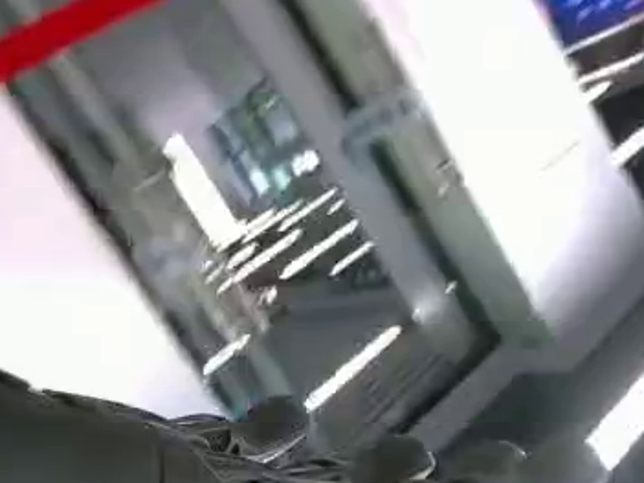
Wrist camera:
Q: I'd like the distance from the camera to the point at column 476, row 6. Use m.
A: 3.55 m
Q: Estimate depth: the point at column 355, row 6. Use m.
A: 3.36 m
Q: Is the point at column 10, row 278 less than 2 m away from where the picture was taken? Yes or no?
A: No
